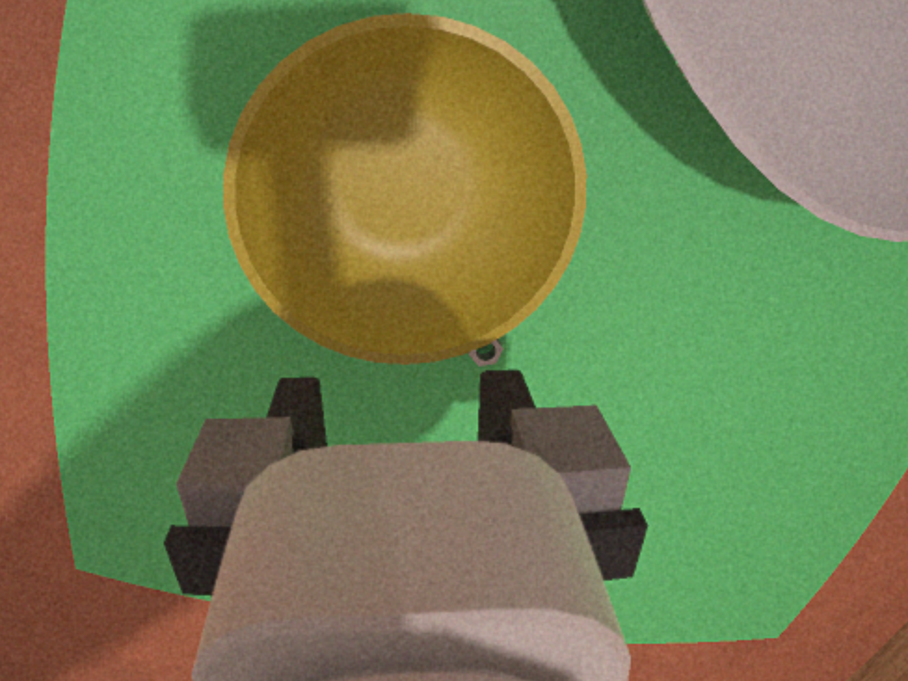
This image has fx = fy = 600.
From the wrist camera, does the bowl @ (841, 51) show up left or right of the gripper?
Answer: right
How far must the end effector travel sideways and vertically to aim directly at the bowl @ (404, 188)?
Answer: right: 2 mm, up: 48 mm
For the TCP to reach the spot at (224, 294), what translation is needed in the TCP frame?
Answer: left: 54 mm, up: 16 mm, forward: 45 mm
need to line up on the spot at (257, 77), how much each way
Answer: left: 38 mm, up: 81 mm
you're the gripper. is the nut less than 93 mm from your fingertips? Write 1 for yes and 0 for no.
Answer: 1
